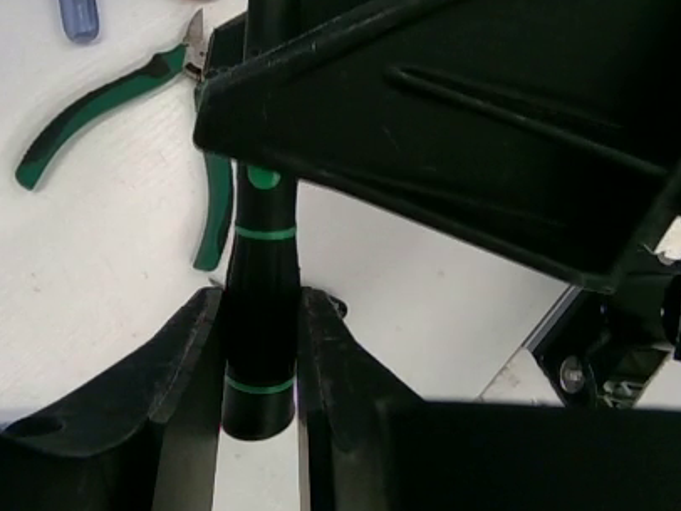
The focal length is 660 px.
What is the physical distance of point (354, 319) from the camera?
1.452ft

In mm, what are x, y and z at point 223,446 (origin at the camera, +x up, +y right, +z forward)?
(-114, -70, 392)

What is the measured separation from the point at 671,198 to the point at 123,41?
329 millimetres

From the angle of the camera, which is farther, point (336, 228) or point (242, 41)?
point (336, 228)

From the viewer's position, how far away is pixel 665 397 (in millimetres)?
614

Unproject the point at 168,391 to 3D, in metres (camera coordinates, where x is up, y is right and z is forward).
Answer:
(-0.018, -0.023, 0.086)

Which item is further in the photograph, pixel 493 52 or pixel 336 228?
pixel 336 228

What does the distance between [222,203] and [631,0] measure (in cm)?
30.0

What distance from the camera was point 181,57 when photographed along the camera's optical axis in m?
0.372

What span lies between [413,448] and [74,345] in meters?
0.349

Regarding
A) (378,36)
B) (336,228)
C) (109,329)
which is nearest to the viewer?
(378,36)

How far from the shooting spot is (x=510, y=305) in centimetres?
51.8

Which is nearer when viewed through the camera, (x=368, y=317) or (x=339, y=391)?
(x=339, y=391)

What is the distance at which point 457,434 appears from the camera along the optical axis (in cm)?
3.4

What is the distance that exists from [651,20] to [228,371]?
10.3cm

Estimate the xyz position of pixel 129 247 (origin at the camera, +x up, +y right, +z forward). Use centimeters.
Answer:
(0.5, -12.0, 36.5)

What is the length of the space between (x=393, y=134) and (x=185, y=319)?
0.165ft

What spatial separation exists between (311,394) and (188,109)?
32.2 cm

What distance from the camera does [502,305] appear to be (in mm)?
513

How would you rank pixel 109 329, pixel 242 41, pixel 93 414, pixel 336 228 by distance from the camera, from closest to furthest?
pixel 93 414
pixel 242 41
pixel 109 329
pixel 336 228

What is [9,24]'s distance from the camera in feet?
1.091

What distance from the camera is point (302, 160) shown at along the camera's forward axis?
0.116 meters

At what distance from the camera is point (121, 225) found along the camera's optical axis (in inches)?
14.28
